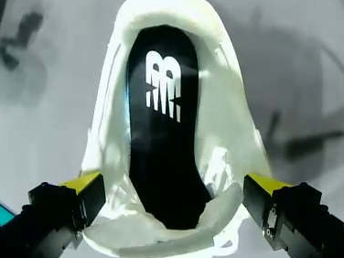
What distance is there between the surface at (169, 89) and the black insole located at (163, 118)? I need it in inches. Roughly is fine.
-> 1 inch
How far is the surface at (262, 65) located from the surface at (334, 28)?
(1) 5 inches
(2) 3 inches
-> 1
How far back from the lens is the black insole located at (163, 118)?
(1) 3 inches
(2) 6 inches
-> 2
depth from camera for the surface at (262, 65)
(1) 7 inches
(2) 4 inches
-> 1
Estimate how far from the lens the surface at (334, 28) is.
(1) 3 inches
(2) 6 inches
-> 2
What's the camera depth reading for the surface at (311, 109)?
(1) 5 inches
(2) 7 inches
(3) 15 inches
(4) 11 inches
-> 2
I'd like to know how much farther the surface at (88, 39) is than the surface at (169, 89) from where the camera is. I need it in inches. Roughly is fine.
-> 1 inch
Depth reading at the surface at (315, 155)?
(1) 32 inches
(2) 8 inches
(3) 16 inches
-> 2
